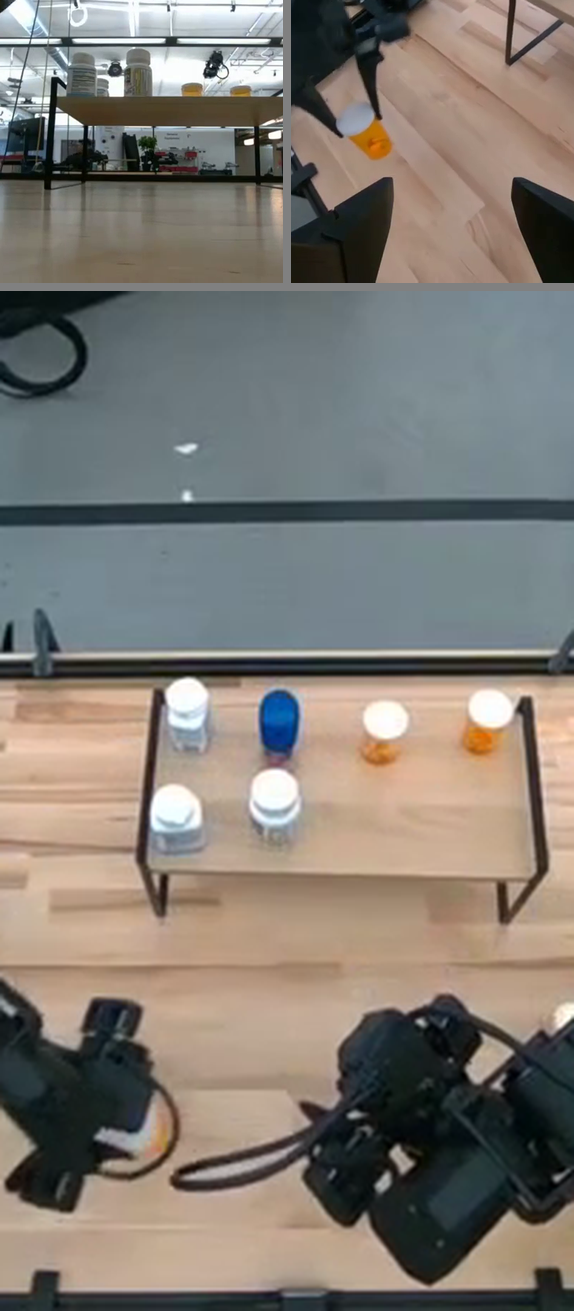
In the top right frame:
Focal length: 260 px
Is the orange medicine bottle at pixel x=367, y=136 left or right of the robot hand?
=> Left.
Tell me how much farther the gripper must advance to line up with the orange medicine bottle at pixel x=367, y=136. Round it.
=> Roughly 0.19 meters.
